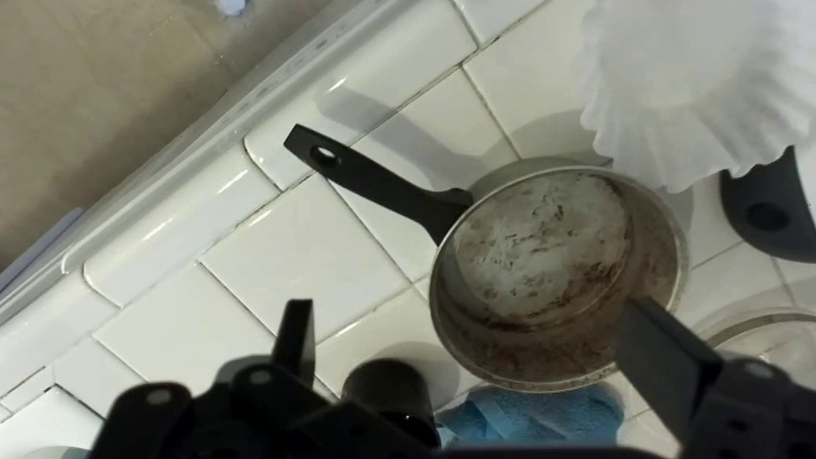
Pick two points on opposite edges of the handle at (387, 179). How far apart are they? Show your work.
Real size ≈ 10.8 cm
Edges: (296, 126), (456, 220)
Apparent size = √((456 - 296)² + (220 - 126)²) = 186 px
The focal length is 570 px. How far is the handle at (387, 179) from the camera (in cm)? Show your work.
Depth = focal length · real size / apparent size = 570 · 10.8 / 186 = 33.1 cm
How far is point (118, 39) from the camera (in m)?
1.223
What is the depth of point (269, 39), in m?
1.223
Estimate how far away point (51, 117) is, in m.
1.299
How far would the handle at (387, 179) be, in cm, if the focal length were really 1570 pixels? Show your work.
Depth = focal length · real size / apparent size = 1570 · 10.8 / 186 = 91.2 cm
